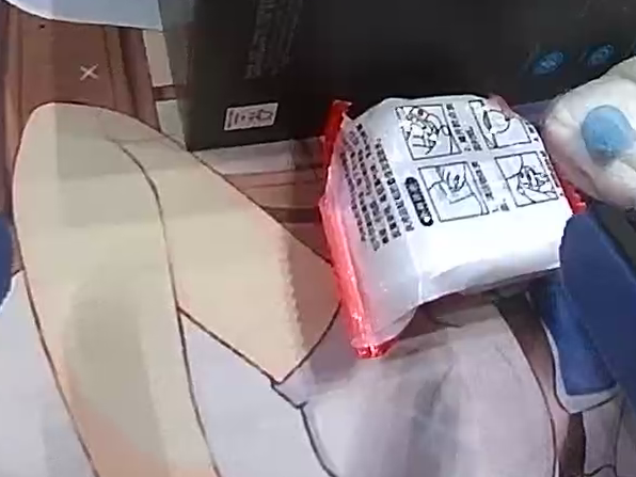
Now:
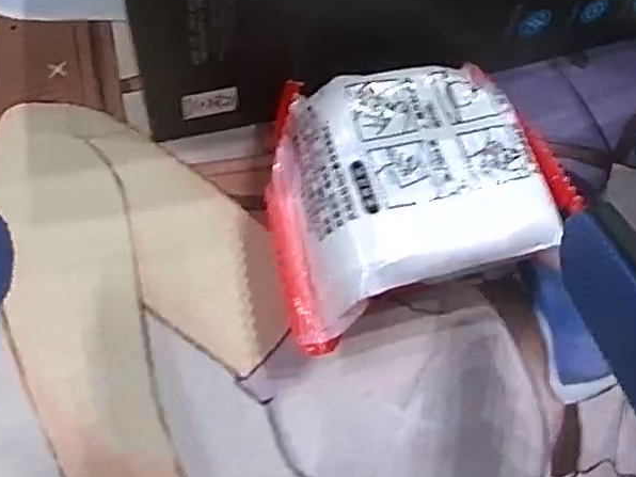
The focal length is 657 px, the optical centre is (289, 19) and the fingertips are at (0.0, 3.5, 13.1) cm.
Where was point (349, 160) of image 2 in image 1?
[403, 176]
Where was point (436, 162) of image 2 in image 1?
[479, 182]
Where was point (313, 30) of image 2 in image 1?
[357, 53]
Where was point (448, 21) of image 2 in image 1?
[474, 55]
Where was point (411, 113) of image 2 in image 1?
[454, 136]
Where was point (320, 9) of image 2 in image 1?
[366, 34]
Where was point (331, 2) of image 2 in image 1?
[382, 28]
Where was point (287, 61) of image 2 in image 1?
[330, 81]
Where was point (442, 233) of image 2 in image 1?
[485, 246]
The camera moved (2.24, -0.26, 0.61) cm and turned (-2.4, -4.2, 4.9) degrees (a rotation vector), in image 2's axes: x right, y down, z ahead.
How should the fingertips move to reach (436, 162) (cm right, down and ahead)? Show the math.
In image 1: (479, 182)
Lens distortion: large, but it mostly cancels out here
With the camera's turn undone = (479, 182) rotated by (2.4, 4.2, -4.9) degrees = (543, 138)
Parallax in x = 543 - 436 = 107 px
Pixels from centre = 543 - 289 = 254 px
Depth = (focal length * move right - pixels from centre * move ahead) / parallax = (657 * 2.24 - 254 * 0.61) / 107 = (1471.68 - 154.94) / 107 = 1316.74 / 107 = 12.3 cm
Right of the camera ≈ 2.9 cm
Down from the camera ≈ 2.8 cm
Offset = (right, down, depth) - fingertips = (2.9, 2.8, 12.3) - (0.0, 3.5, 13.1) = (2.9, -0.7, -0.8) cm
Between the fingers? maybe
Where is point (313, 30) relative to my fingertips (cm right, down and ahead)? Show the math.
In image 1: (357, 53)
Lens distortion: small
With the camera's turn undone = (357, 53) rotated by (2.4, 4.2, -4.9) degrees = (407, 18)
Parallax in x = 407 - 313 = 94 px
Pixels from centre = 407 - 289 = 118 px
Depth = (focal length * move right - pixels from centre * move ahead) / parallax = (657 * 2.24 - 118 * 0.61) / 94 = (1471.68 - 71.98) / 94 = 1399.7 / 94 = 14.9 cm
Right of the camera = (x - centre x) * depth / focal length = (313 - 289) * 14.9 / 657 = 0.5 cm
Down from the camera = (y - centre y) * depth / focal length = (30 - 19) * 14.9 / 657 = 0.2 cm
Offset = (right, down, depth) - fingertips = (0.5, 0.2, 14.9) - (0.0, 3.5, 13.1) = (0.5, -3.3, 1.8) cm
Between the fingers? no
